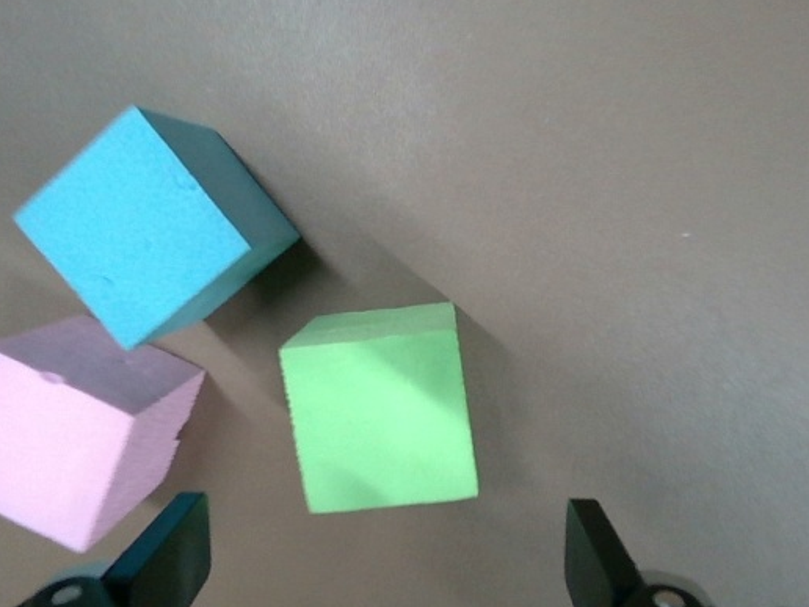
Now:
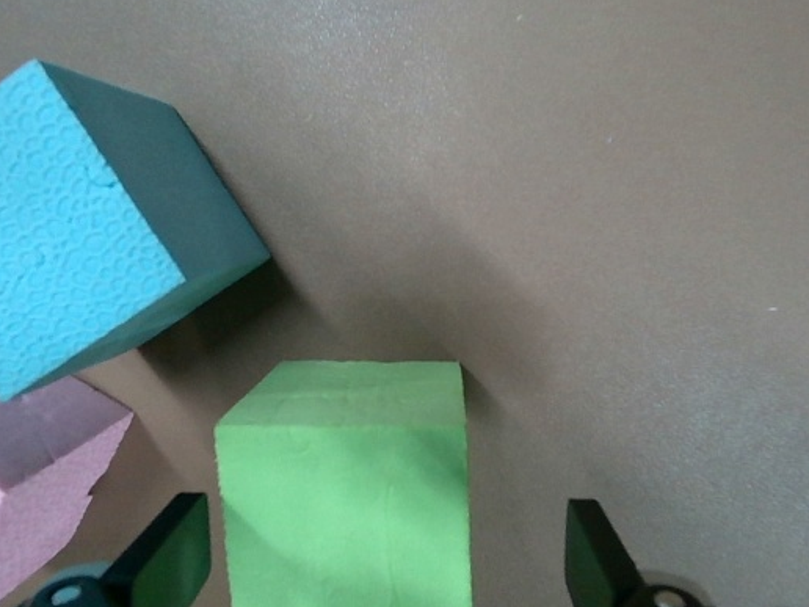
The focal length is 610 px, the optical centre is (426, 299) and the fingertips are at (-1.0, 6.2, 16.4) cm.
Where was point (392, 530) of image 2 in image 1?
[411, 411]
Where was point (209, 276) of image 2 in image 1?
[263, 248]
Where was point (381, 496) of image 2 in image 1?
[401, 387]
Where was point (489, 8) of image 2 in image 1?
[447, 30]
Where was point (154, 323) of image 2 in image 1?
[224, 290]
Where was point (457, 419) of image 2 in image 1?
[450, 326]
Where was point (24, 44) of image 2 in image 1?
[99, 95]
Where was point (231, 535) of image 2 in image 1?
[297, 428]
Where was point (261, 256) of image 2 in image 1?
[294, 235]
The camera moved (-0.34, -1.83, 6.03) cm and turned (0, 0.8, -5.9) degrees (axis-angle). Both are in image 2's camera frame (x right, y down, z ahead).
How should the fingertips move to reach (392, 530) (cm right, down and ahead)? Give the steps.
Same point in image 1: (411, 411)
Lens distortion: small
With the camera's turn undone = (411, 411) rotated by (0, -0.8, 5.9) degrees = (391, 408)
Disparity in y = 408 - 530 = -122 px
Pixels from centre = 408 - 299 = 109 px
Depth = (focal length × move down - pixels from centre × move ahead) / disparity = (610 × (-1.83) - 109 × 6.03) / (-122) = (-1116.3 - 657.27) / (-122) = -1773.57 / (-122) = 14.5 cm
Right of the camera = (x - centre x) × depth / focal length = (392 - 426) × 14.5 / 610 = -0.8 cm
Down from the camera = (y - centre y) × depth / focal length = (530 - 299) × 14.5 / 610 = 5.5 cm
From the fingertips = (right, down, depth) - fingertips = (-0.8, 5.5, 14.5) - (-1.0, 6.2, 16.4) = (0.2, -0.7, -1.9) cm
If I closed now, would that point be between the fingertips? yes
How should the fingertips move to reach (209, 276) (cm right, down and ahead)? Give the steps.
Same point in image 1: (263, 248)
Lens distortion: small
With the camera's turn undone = (263, 248) rotated by (0, -0.8, 5.9) degrees = (260, 231)
Disparity in x = 260 - 209 = 51 px
Pixels from centre = 260 - 426 = -166 px
Depth = (focal length × move right - pixels from centre × move ahead) / disparity = (610 × (-0.34) - (-166) × 6.03) / 51 = (-207.4 - (-1000.98)) / 51 = 793.58 / 51 = 15.6 cm
Right of the camera = (x - centre x) × depth / focal length = (209 - 426) × 15.6 / 610 = -5.5 cm
Down from the camera = (y - centre y) × depth / focal length = (276 - 299) × 15.6 / 610 = -0.6 cm
From the fingertips = (right, down, depth) - fingertips = (-5.5, -0.6, 15.6) - (-1.0, 6.2, 16.4) = (-4.5, -6.8, -0.8) cm
If I closed now, would that point be between the fingertips? no
